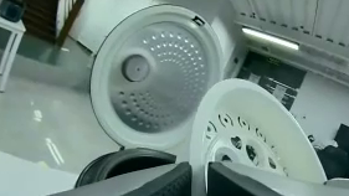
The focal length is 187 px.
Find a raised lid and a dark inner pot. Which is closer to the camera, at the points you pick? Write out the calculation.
Raised lid: pixel (162, 78), depth ≈ 32.8 cm
Dark inner pot: pixel (122, 165), depth ≈ 26.1 cm
Depths: 26.1 < 32.8
Closer to the camera: dark inner pot
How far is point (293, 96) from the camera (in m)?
4.452
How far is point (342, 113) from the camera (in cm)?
382.8
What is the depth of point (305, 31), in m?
3.347
